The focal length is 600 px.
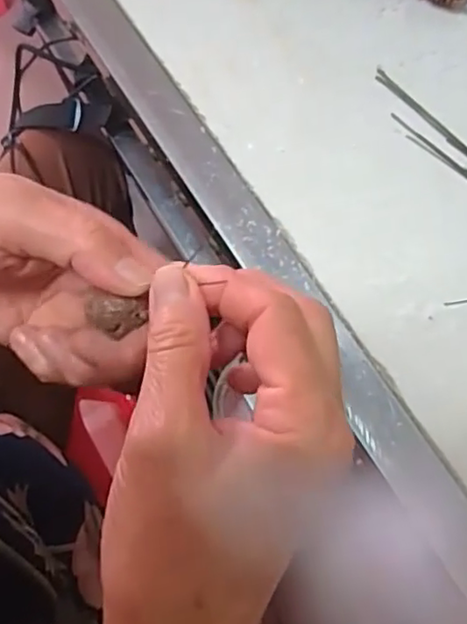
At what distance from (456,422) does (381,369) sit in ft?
0.146

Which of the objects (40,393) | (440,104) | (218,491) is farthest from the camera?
(40,393)

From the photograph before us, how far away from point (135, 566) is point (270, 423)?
53 mm

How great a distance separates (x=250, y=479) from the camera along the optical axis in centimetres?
17.4

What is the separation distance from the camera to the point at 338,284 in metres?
0.321

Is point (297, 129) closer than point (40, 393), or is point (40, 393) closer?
point (297, 129)

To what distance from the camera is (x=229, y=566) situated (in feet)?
0.562

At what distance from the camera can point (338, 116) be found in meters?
0.348

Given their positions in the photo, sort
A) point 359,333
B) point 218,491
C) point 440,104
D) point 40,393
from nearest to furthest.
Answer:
1. point 218,491
2. point 359,333
3. point 440,104
4. point 40,393

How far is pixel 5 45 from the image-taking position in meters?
1.320

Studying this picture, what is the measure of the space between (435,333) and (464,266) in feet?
0.140

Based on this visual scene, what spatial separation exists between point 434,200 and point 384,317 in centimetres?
7.7

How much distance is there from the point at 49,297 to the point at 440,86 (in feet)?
0.850

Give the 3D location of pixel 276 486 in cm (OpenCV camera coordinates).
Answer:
(1.2, 4.9, 17.3)

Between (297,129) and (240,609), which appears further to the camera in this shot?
(297,129)

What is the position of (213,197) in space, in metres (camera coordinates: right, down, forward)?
(-0.011, -0.066, 0.340)

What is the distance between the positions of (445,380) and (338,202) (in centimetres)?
11.4

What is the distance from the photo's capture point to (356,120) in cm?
34.7

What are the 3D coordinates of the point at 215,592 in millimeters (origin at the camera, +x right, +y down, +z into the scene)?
(-4, 75, 171)

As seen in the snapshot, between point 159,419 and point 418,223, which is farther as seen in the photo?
point 418,223

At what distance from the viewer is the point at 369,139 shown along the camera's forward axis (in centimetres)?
34.5

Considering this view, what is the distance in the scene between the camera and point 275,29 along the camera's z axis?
0.372 meters

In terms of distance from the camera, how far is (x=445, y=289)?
317 mm
